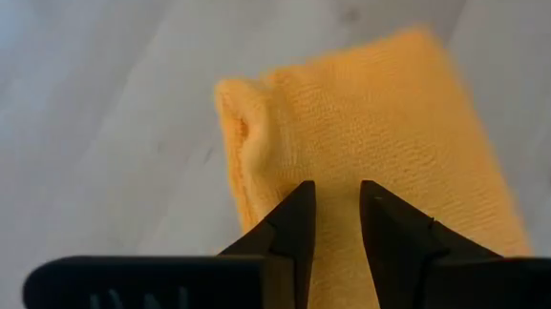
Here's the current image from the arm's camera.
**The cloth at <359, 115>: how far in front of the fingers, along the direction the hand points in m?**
0.031 m

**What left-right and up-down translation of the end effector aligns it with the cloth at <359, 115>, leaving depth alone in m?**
0.011 m to the right, then 0.023 m up

